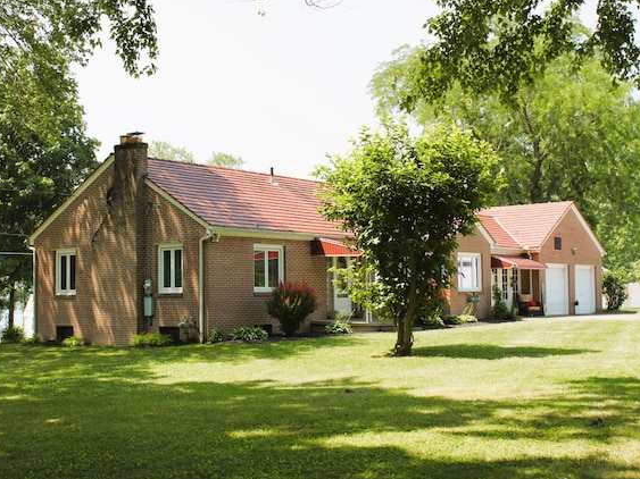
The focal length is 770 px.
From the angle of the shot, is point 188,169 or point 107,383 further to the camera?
point 188,169

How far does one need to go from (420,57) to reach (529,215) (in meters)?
26.8

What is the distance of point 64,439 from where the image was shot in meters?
7.69

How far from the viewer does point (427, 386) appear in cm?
1093

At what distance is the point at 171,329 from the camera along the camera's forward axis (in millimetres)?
22806

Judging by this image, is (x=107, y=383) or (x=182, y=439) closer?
(x=182, y=439)

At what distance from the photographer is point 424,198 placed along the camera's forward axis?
15525 millimetres

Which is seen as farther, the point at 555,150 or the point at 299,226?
the point at 555,150

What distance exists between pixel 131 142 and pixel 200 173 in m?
2.66

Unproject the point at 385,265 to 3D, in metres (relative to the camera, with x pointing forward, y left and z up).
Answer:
(16.27, -1.40, -0.54)

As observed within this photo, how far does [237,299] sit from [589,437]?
1622 centimetres

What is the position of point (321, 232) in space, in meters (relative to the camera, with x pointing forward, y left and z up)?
(25.11, -0.04, 0.24)

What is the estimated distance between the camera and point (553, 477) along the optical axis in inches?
225

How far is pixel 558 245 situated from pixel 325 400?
28717mm

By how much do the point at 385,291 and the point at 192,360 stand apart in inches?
176

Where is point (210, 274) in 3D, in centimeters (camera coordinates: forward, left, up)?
(2187, 310, -98)

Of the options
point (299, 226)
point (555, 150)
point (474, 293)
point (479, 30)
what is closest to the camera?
point (479, 30)

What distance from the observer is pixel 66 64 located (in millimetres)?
24226

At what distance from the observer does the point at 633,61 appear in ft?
36.6

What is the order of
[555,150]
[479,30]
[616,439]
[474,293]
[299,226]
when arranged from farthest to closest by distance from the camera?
[555,150] → [474,293] → [299,226] → [479,30] → [616,439]

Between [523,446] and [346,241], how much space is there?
10560mm

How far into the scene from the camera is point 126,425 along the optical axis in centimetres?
844

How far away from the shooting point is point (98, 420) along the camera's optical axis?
8.86m
